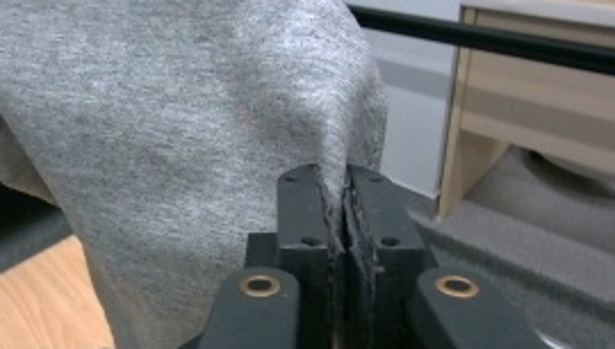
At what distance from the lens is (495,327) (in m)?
0.062

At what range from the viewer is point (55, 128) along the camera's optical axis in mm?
140

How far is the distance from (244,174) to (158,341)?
0.237ft

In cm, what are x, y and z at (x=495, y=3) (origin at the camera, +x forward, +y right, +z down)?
(119.9, 44.8, -40.9)

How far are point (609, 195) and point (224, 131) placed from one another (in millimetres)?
1852

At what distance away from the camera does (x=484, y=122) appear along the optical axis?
140.8cm

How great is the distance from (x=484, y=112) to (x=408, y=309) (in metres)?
1.416

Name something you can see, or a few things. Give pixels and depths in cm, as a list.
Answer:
- beanie [160, 108]: 13.6 cm

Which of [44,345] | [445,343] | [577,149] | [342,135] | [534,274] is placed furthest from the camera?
[534,274]

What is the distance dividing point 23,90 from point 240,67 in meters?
0.067

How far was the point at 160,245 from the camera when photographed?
0.137 meters

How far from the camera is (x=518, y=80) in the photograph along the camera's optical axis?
1294 millimetres

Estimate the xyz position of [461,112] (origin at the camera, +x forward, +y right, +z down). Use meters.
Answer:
(1.437, 0.439, -0.177)

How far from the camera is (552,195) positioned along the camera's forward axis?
66.39 inches

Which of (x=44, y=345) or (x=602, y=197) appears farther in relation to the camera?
(x=602, y=197)

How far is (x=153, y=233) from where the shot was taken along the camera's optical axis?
0.448ft

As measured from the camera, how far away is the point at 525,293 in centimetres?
131.7

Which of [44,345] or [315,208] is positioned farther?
[44,345]
